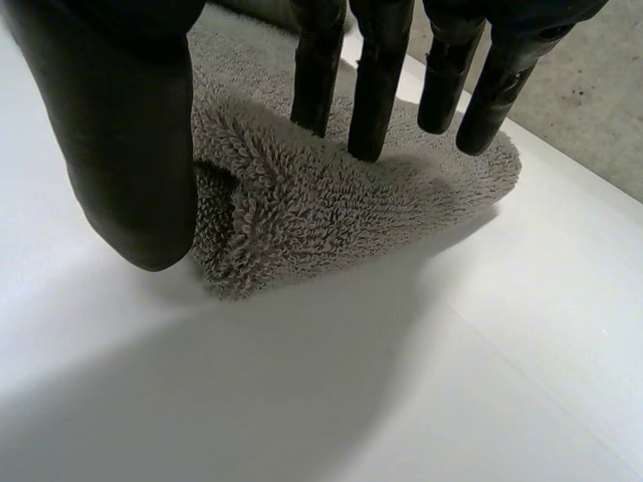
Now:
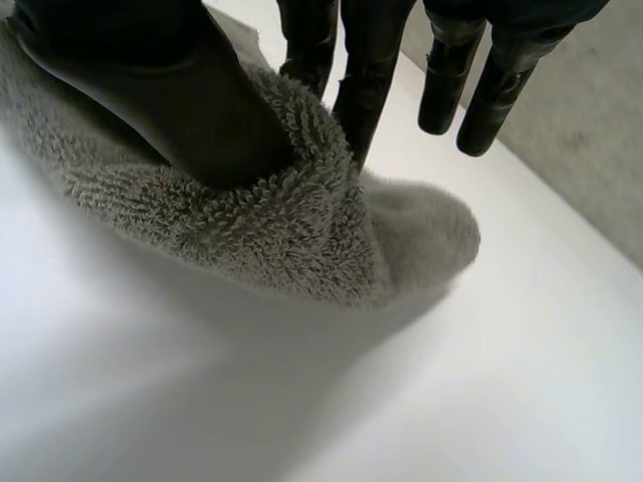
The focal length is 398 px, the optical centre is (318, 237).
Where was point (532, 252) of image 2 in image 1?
[568, 211]
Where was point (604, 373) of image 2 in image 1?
out of view
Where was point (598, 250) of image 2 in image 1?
[622, 203]
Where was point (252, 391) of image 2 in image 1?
[328, 407]
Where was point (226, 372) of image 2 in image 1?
[292, 389]
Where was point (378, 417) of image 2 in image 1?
[475, 414]
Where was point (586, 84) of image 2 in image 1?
[579, 37]
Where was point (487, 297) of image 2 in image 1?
[544, 262]
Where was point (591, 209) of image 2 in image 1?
[602, 164]
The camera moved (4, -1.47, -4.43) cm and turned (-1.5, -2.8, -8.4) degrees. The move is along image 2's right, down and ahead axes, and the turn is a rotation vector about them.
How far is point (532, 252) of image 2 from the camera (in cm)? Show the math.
In image 1: (568, 211)
Lens distortion: small
With the camera's turn undone = (568, 211) rotated by (1.5, 2.8, 8.4) degrees = (598, 239)
Parallax in x = 598 − 532 = 66 px
Pixels from centre = 598 − 318 = 280 px
Depth = (focal length × move right − pixels from centre × move ahead) / parallax = (398 × 4 − 280 × (-4.43)) / 66 = (1592 − (-1240.4)) / 66 = 2832.4 / 66 = 42.9 cm
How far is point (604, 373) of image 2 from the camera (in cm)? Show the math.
In image 1: out of view, so can't triangulate
Estimated depth ≈ 34.6 cm
